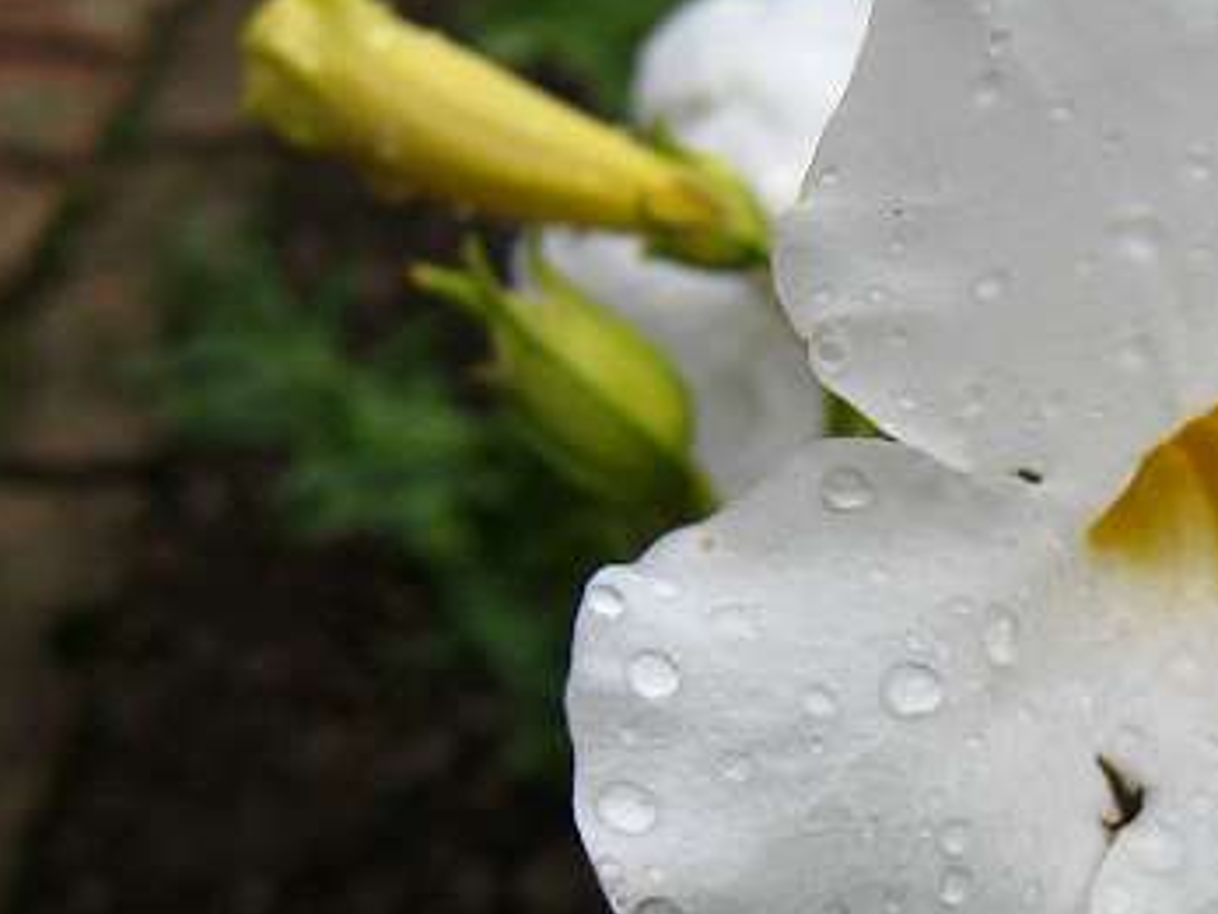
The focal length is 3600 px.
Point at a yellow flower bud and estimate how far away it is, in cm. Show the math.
Position in the image: (474, 131)
Opposite edges: (250, 33), (768, 250)
Size in the image = sqrt((768 - 250)^2 + (250 - 33)^2) = 562 px
Physical size ≈ 3.0 cm
Distance from the camera = focal length * physical size / size in the image = 3600 * 3.0 / 562 = 19.2 cm
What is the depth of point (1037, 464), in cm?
16.0
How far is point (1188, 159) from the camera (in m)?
0.155
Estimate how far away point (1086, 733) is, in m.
0.162
